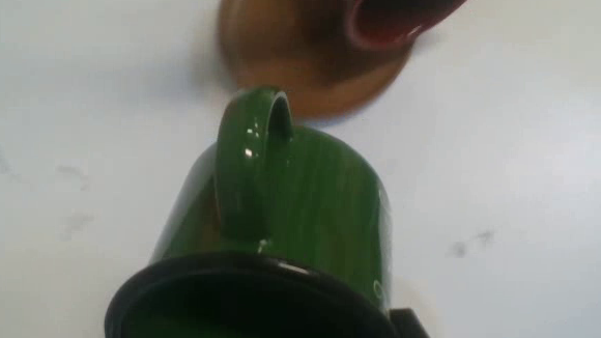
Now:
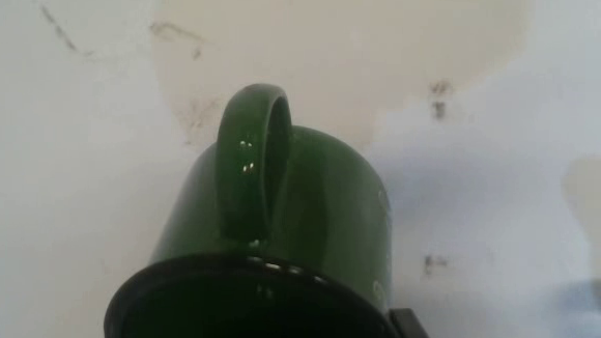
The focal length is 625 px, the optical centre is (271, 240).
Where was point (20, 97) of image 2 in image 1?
out of view
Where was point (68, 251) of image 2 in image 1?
out of view
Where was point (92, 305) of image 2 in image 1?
out of view
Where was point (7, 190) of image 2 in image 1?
out of view
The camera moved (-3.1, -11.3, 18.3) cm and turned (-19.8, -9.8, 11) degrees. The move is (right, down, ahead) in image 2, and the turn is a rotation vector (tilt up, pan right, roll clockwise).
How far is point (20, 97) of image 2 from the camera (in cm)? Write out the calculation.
Same point in image 1: out of view, so can't triangulate
Estimated depth ~ 30.8 cm
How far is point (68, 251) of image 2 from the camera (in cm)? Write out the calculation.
Same point in image 1: out of view, so can't triangulate
Estimated depth ~ 32.6 cm
